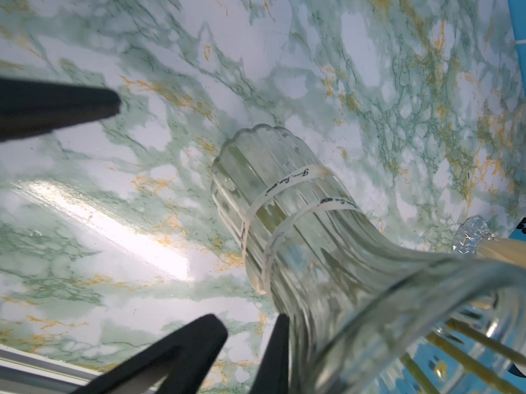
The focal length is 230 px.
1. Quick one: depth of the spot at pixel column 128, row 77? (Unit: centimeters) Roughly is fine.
22 cm.
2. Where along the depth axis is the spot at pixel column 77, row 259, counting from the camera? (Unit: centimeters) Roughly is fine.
25 cm.
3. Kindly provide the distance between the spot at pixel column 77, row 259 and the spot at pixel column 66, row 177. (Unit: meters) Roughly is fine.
0.08 m.
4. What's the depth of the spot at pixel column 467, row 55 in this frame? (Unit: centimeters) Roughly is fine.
31 cm.
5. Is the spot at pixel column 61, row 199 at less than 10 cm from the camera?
No.
